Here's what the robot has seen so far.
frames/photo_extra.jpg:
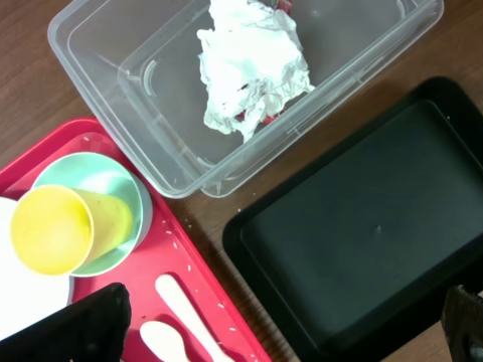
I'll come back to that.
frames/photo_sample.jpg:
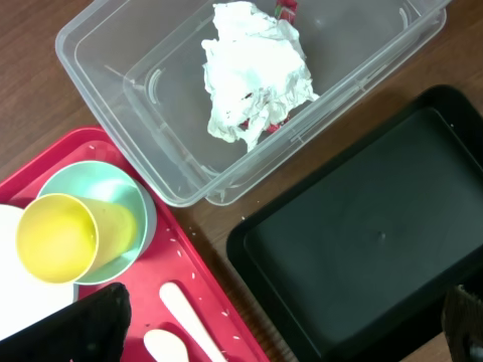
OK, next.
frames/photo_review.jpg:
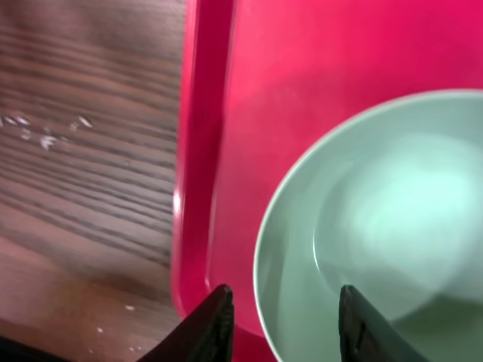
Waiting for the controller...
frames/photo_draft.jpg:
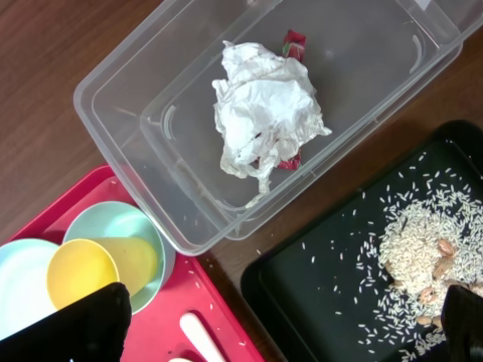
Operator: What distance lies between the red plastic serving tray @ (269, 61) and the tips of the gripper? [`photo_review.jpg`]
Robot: 10.0 centimetres.
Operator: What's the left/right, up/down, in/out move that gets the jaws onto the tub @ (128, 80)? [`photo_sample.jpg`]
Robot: Left by 17.5 centimetres, then up by 2.2 centimetres, then forward by 29.7 centimetres.
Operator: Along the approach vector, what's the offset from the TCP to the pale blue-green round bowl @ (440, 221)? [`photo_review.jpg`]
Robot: 5.3 centimetres.
